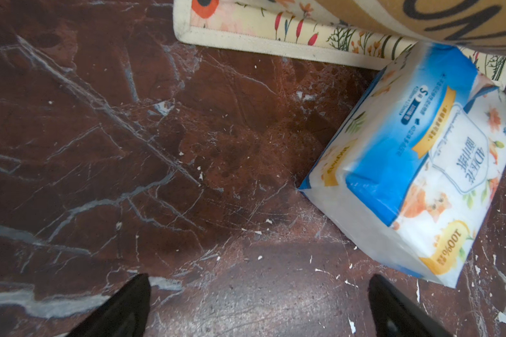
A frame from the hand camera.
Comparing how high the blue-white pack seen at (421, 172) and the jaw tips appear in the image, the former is higher.
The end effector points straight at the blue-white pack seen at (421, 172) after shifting 8.8 centimeters to the right and 3.1 centimeters up.
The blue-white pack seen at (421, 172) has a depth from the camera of 11.9 centimeters.
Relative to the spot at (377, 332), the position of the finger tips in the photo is higher.
